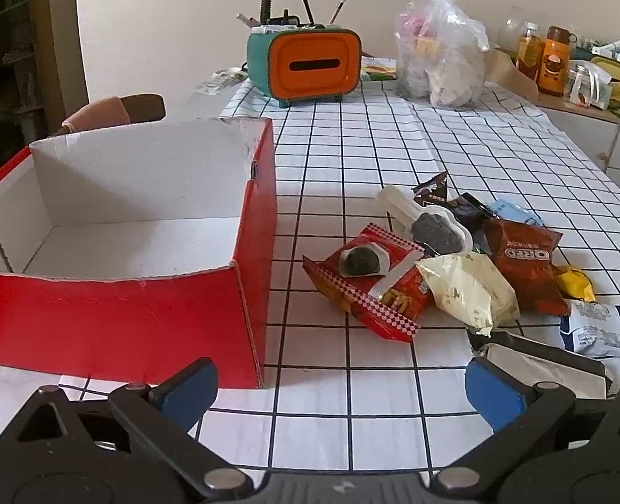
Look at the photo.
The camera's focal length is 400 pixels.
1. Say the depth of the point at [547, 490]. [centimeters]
4.7
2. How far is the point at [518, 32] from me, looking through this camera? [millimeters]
863
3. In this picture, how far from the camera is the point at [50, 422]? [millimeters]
77
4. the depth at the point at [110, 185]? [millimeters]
384
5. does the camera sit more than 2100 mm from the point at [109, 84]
No.
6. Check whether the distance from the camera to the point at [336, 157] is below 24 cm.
No.
